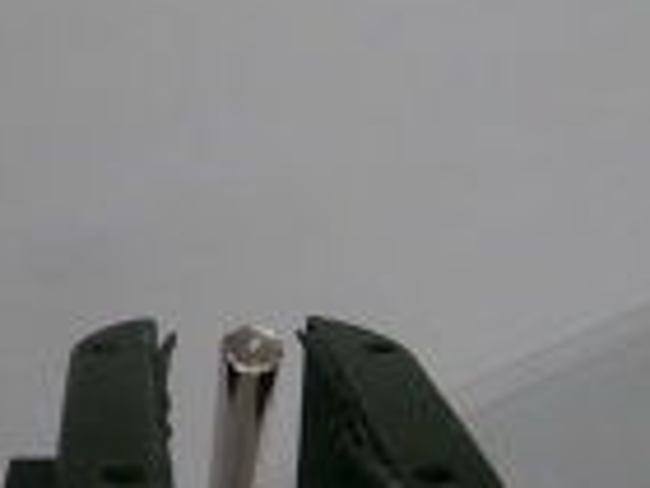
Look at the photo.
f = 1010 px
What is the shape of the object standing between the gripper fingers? The object is a slender cylindrical rod.
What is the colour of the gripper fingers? The gripper fingers are a very dark greenish black.
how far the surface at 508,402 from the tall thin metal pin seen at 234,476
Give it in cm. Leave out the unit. 8.3
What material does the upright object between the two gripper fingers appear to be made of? Shiny metal
